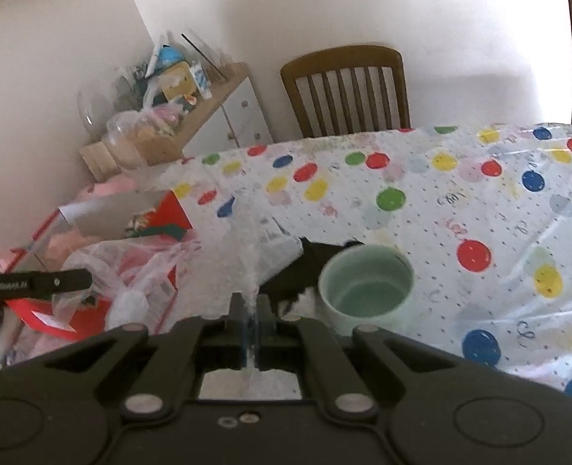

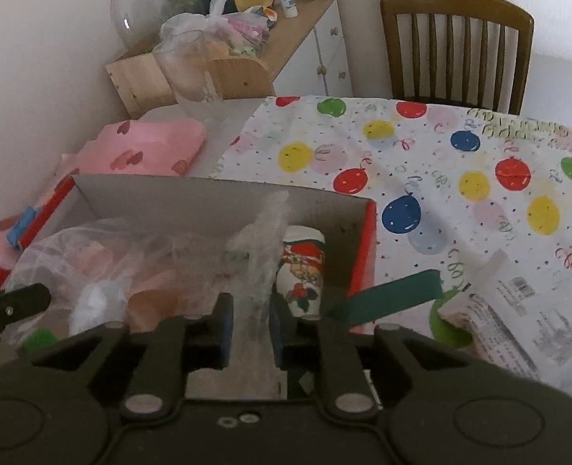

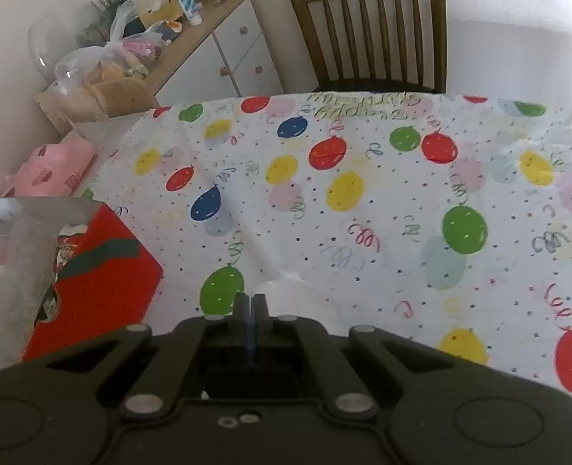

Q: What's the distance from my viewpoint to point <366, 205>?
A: About 33.3 cm.
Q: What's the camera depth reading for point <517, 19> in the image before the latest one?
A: 65.7 cm, roughly.
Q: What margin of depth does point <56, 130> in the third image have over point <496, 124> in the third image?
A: About 36.6 cm.
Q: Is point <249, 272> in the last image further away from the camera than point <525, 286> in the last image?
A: Yes
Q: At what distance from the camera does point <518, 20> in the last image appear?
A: 74.3 cm.
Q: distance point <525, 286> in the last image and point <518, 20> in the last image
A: They're about 96.5 cm apart.
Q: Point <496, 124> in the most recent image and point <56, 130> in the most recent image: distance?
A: That's roughly 89.7 cm.
